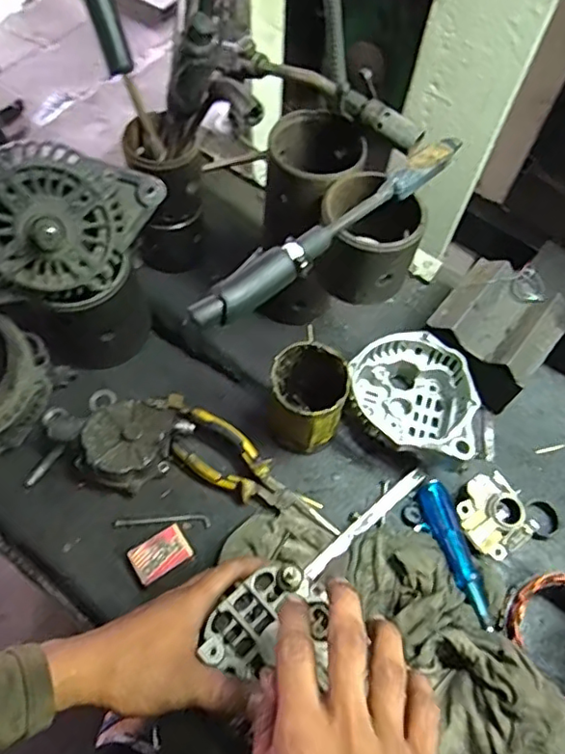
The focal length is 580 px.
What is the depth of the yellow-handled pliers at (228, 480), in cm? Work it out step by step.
Edges: (180, 411), (297, 505)
True size across the line of sight ~ 15.5 cm
Size in pixels = sqrt((297 - 180)**2 + (505 - 411)**2) = 150 px
Depth = focal length * true size / size in pixels = 580 * 15.5 / 150 = 59.9 cm
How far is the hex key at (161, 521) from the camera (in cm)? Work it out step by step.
Edges: (115, 520), (210, 521)
True size across the line of sight ~ 9.7 cm
Size in pixels = sqrt((210 - 115)**2 + (521 - 520)**2) = 95 px
Depth = focal length * true size / size in pixels = 580 * 9.7 / 95 = 59.2 cm
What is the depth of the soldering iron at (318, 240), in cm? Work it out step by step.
Edges: (195, 323), (455, 138)
True size across the line of sight ~ 25.4 cm
Size in pixels = sqrt((455 - 195)**2 + (323 - 138)**2) = 319 px
Depth = focal length * true size / size in pixels = 580 * 25.4 / 319 = 46.2 cm
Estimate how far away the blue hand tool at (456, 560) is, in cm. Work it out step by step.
Edges: (428, 480), (483, 628)
True size across the line of sight ~ 14.9 cm
Size in pixels = sqrt((483 - 428)**2 + (628 - 480)**2) = 158 px
Depth = focal length * true size / size in pixels = 580 * 14.9 / 158 = 54.7 cm
